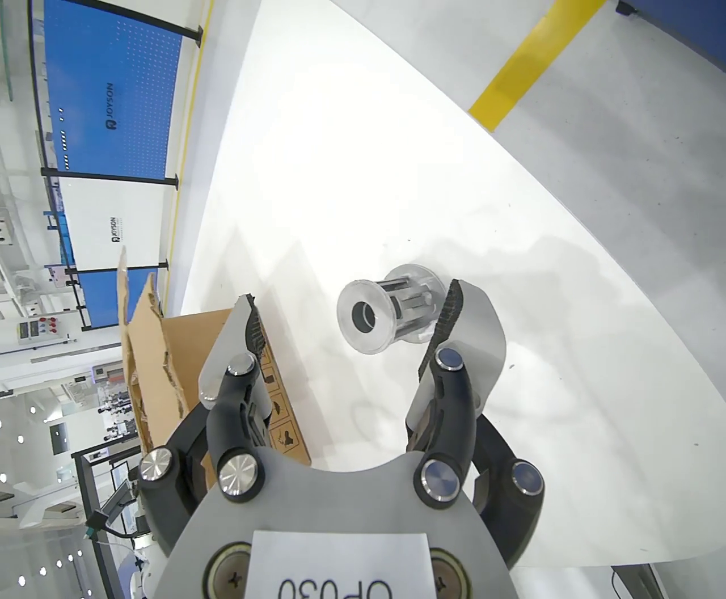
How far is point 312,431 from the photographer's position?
35.3cm

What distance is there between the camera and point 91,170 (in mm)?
2427

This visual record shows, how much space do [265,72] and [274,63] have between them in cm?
2.1

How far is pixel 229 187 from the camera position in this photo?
41.5cm

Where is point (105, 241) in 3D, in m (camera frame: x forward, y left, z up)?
(3.084, 2.865, 0.580)

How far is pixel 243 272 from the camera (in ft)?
1.414

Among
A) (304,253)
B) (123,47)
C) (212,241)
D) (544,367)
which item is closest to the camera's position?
(544,367)

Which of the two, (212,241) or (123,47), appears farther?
(123,47)

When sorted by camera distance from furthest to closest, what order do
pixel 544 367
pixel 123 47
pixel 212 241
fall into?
pixel 123 47 → pixel 212 241 → pixel 544 367

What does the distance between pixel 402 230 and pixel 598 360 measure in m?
0.140

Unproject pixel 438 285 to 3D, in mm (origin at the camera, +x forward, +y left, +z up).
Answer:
(176, -57, 4)

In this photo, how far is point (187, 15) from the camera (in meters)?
1.904

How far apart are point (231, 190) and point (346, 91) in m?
0.267

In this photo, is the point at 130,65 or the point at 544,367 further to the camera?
the point at 130,65

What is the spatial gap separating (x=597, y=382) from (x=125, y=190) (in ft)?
12.391

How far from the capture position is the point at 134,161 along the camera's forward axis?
8.473 ft

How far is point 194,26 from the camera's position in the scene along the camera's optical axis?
1990 mm

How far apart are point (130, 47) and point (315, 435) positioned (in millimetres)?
3034

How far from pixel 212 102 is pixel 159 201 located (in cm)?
153.5

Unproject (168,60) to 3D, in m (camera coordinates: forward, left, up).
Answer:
(2.081, 1.487, 1.903)

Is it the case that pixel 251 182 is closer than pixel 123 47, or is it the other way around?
pixel 251 182

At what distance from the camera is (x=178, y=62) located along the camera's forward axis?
213.0 centimetres

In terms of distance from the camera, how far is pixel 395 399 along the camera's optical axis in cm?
23.3
